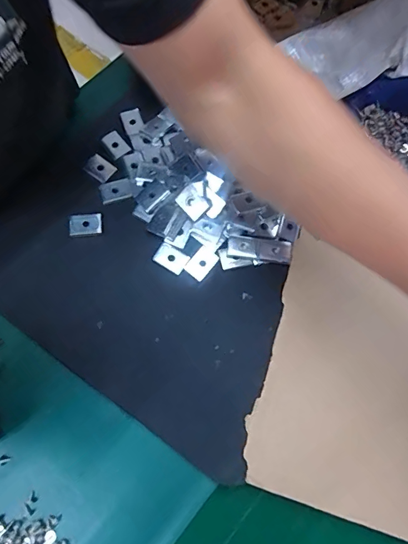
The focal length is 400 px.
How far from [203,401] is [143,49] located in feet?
0.835

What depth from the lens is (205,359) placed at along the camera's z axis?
328mm

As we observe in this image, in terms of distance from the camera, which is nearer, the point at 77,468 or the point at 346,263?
the point at 77,468

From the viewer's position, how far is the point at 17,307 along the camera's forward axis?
13.46 inches

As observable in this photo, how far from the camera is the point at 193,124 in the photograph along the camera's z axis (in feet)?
0.911

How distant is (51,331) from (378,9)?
37.1cm

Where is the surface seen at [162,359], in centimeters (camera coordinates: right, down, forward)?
(-3.4, 7.1, 32.6)

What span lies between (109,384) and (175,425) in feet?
0.204

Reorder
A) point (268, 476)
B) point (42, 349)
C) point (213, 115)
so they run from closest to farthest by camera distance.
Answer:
point (213, 115)
point (268, 476)
point (42, 349)

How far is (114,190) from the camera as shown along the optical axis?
37.0cm

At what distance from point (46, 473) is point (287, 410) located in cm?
19.0

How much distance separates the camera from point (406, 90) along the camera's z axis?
1.158 ft

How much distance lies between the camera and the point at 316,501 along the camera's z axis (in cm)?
29.6

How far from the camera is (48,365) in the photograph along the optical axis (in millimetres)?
325

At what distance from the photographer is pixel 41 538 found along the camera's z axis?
0.288 meters

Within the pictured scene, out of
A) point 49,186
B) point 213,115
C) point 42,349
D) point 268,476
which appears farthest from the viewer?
point 49,186

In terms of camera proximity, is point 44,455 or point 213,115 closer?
point 213,115

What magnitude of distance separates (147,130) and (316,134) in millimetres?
198

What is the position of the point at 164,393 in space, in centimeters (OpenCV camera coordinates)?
(-3.1, 9.7, 31.7)

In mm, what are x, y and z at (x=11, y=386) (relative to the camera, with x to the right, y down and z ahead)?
(-155, 92, 321)

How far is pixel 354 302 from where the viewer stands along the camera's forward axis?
35.4 cm

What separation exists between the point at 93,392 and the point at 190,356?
82mm
